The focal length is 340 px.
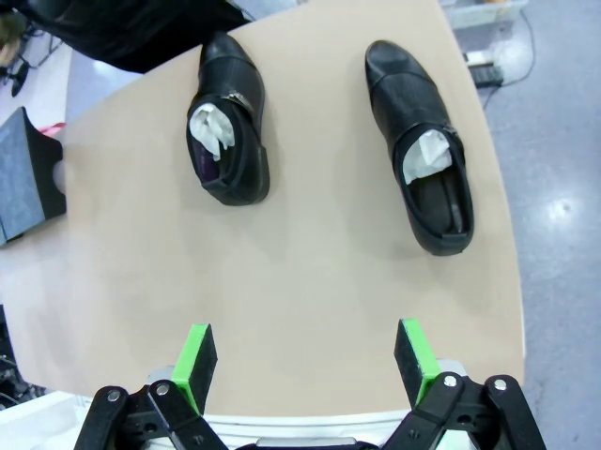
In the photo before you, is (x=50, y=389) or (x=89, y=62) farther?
(x=89, y=62)

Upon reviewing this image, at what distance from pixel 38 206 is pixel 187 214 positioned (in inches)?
13.73

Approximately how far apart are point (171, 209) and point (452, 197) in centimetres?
39.4

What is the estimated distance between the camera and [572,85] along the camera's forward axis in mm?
1015

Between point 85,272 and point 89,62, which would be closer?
point 85,272

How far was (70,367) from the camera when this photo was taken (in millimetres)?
599

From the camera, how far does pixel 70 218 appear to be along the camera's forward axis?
58.2 cm

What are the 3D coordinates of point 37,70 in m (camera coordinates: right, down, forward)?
(-2.286, -1.409, 2.080)

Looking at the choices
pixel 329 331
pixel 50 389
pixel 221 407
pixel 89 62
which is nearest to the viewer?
pixel 329 331

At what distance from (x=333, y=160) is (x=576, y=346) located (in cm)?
135.7

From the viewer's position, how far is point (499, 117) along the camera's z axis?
113.4cm

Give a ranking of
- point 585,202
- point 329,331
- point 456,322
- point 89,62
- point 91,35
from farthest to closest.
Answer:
point 89,62 > point 585,202 > point 91,35 > point 329,331 > point 456,322

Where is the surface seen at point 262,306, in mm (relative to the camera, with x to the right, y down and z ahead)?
(-51, 100, 456)

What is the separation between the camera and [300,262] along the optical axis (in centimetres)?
43.9

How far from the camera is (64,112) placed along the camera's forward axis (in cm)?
189.2

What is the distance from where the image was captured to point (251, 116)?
39.4 centimetres

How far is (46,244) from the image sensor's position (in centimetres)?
61.4

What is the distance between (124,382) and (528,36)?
1.822m

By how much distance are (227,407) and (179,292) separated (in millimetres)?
194

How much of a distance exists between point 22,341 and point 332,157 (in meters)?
0.930

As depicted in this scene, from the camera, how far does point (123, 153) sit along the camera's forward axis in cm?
53.4

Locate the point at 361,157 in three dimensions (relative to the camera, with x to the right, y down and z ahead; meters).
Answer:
(0.076, -0.095, 0.416)

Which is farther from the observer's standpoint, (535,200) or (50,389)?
(535,200)
